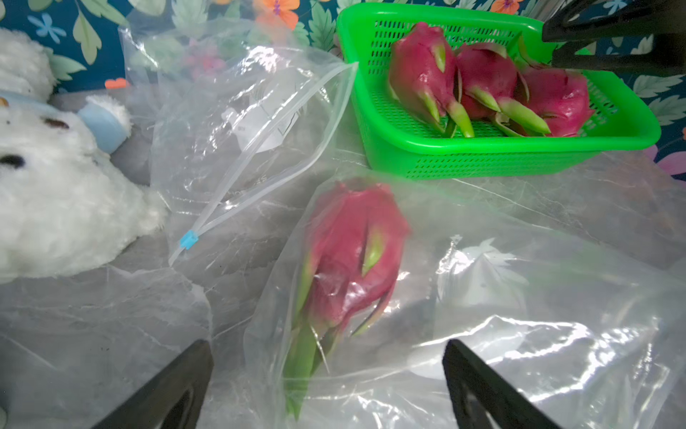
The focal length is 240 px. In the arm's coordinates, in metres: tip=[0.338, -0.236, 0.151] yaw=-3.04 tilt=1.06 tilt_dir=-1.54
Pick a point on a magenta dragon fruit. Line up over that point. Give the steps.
Magenta dragon fruit: at (422, 57)
Going straight down, the gripper lands at: (316, 366)
Offset right in the image ~ 0.127 m
Offset up in the image ~ 0.329 m
Image right, in the arm's axes = (cos(yaw), sin(yaw)) = (cos(-3.04), sin(-3.04)) = (-0.995, -0.101)
Image up, in the arm's axes = (-sin(yaw), cos(yaw)) = (0.101, -0.995)
Move = offset right * image right + offset up * image up = 0.127 * (-0.995, -0.101) + 0.329 * (0.101, -0.995) = (-0.093, -0.340) m
Goal = tip + move = (0.338, -0.236) + (-0.093, -0.340) = (0.245, -0.576) m
Distance to move = sqrt((-0.093)**2 + (-0.340)**2) = 0.352 m
Lined up already (within 0.02 m)? 0.352 >= 0.02, so no
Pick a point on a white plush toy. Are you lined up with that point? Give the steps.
White plush toy: at (75, 210)
Going straight down, the gripper lands at: (316, 366)
Offset right in the image ~ -0.180 m
Offset up in the image ~ 0.089 m
Image right, in the arm's axes = (cos(yaw), sin(yaw)) = (cos(-3.04), sin(-3.04)) = (-0.995, -0.101)
Image up, in the arm's axes = (-sin(yaw), cos(yaw)) = (0.101, -0.995)
Move = offset right * image right + offset up * image up = -0.180 * (-0.995, -0.101) + 0.089 * (0.101, -0.995) = (0.188, -0.070) m
Goal = tip + move = (0.338, -0.236) + (0.188, -0.070) = (0.526, -0.306) m
Distance to move = sqrt(0.188**2 + (-0.070)**2) = 0.201 m
Lined up (within 0.02 m)? 0.201 >= 0.02, so no
